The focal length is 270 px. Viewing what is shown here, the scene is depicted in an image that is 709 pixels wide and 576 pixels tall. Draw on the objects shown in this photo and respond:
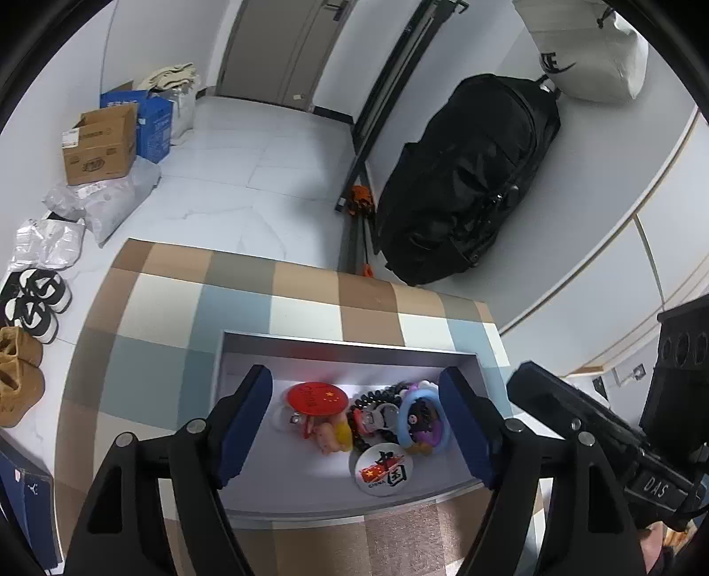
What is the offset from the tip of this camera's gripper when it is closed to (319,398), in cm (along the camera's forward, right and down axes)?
(4.7, -2.3, 3.1)

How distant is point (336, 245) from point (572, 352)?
89.5 cm

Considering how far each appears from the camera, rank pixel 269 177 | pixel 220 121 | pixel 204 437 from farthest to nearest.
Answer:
1. pixel 220 121
2. pixel 269 177
3. pixel 204 437

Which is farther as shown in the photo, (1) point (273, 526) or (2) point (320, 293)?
(2) point (320, 293)

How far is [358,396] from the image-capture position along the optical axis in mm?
203

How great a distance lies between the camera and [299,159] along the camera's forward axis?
4.219ft

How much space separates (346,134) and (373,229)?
4.195 feet

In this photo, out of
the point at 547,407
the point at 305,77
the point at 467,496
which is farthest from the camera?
the point at 305,77

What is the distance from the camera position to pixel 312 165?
1283 millimetres

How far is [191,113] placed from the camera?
980 mm

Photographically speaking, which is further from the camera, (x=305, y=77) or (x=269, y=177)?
(x=305, y=77)

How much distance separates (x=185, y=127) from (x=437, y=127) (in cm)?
132.6

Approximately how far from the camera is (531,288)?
381 mm

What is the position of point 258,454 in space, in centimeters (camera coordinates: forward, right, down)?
(15.3, -6.3, 10.1)

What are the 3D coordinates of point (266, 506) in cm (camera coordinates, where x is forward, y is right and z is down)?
(13.2, -5.6, 13.0)

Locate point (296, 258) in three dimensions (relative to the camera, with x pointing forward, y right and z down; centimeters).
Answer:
(86.7, -18.5, -14.3)

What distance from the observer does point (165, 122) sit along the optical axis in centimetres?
75.9

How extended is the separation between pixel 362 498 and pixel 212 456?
14.5 centimetres

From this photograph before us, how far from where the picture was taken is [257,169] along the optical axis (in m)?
1.095

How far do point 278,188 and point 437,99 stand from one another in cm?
72.8

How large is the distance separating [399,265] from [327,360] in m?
0.396

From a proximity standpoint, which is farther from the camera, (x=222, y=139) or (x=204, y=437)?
(x=222, y=139)

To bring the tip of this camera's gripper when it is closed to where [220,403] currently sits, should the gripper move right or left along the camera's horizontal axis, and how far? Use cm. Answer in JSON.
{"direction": "left", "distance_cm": 4.3}

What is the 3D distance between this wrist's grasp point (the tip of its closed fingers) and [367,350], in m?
0.039

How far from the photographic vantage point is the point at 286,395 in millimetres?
186

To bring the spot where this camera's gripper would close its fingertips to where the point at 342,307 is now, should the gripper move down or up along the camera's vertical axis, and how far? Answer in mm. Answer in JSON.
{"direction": "up", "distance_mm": 30}

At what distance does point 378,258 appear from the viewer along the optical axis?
2.978 ft
